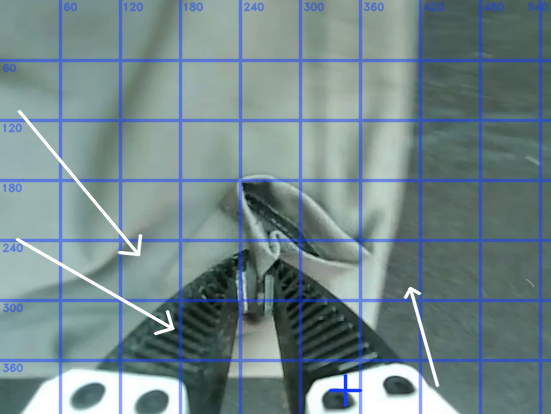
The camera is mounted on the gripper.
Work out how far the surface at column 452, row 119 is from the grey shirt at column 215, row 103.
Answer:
It comes to 7.9 cm.
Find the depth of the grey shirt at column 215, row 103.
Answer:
The grey shirt at column 215, row 103 sits about 12.2 cm away.
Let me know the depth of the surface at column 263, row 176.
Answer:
That's 13.1 cm.
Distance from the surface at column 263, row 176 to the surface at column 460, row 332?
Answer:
Approximately 11.7 cm.
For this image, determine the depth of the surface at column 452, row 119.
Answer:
13.2 cm from the camera.
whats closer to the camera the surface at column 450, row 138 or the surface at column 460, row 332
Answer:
The surface at column 450, row 138 is nearer.
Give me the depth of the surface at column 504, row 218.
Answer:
Somewhere near 14.8 cm.
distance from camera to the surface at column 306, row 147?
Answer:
It's about 13.0 cm away.
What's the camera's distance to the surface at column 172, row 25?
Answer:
Close to 11.1 cm.
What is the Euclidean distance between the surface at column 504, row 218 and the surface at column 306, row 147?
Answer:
The distance is about 8.2 cm.
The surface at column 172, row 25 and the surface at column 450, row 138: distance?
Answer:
About 9.7 cm, straight-line.
